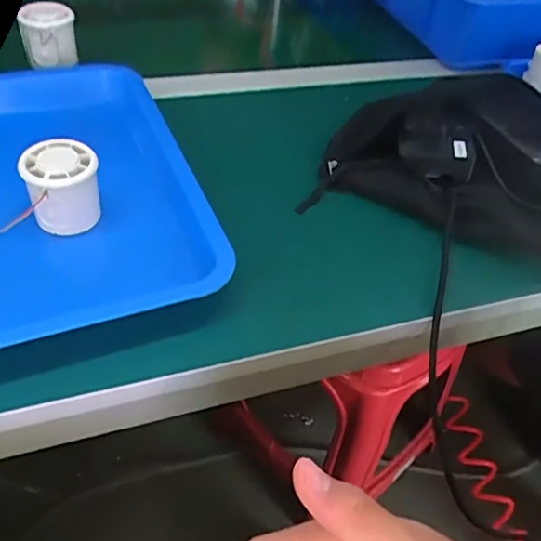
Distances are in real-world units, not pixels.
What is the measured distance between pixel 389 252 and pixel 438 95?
158 millimetres

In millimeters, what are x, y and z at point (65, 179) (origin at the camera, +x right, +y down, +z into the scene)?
(-156, -69, 430)

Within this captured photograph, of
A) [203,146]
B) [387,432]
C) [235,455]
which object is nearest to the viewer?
[203,146]

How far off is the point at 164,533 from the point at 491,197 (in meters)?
0.810

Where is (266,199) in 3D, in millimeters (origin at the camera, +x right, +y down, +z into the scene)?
(-5, -79, 632)

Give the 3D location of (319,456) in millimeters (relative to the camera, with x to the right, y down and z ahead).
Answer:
(96, 367, 1115)

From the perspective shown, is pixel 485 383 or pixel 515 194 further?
pixel 485 383

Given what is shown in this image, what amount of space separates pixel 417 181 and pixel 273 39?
2.868 ft

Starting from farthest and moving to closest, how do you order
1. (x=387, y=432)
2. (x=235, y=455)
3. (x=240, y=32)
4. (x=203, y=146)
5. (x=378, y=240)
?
1. (x=240, y=32)
2. (x=235, y=455)
3. (x=387, y=432)
4. (x=203, y=146)
5. (x=378, y=240)

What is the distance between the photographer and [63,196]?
0.439m

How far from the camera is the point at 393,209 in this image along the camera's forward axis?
0.526m

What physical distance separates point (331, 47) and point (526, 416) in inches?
32.83

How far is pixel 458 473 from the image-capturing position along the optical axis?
3.589 feet

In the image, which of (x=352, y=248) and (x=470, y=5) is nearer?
(x=352, y=248)

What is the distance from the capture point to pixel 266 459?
3.328ft

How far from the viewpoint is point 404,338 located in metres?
0.448

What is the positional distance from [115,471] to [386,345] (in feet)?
2.358

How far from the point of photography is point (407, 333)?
0.444 m

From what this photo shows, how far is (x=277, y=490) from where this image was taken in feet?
3.368

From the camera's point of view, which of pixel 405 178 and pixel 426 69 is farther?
pixel 426 69

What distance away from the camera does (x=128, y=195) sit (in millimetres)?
517

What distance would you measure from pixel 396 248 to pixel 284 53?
858 millimetres

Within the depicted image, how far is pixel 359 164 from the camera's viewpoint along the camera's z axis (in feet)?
1.751
